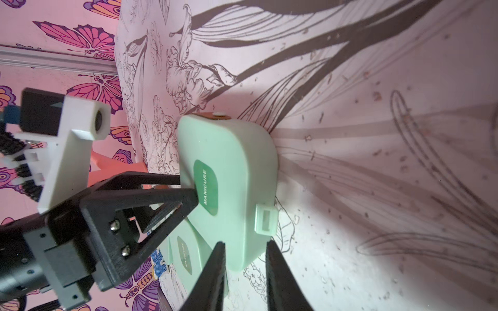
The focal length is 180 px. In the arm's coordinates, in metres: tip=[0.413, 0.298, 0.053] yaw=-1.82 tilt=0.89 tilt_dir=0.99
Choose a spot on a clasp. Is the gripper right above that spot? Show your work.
Clasp: pixel (265, 218)
Spot straight below the gripper: (280, 229)
Gap right in the picture ≈ -0.008 m
Gap up in the picture ≈ 0.006 m
Picture right, in the arm's axes = (cos(yaw), sin(yaw)) = (cos(-1.82), sin(-1.82)) = (-0.247, -0.969)
Picture up, in the arm's axes = (-sin(yaw), cos(yaw)) = (0.969, -0.247)
Move = gap right · picture right + gap up · picture up = -0.008 · (-0.247, -0.969) + 0.006 · (0.969, -0.247) = (0.008, 0.006) m
Goal = tip + move = (0.413, 0.298) + (0.008, 0.006) = (0.421, 0.304) m
Distance to move = √(0.008² + 0.006²) = 0.010 m
Lined up (within 0.02 m)? 0.010 < 0.02, so yes
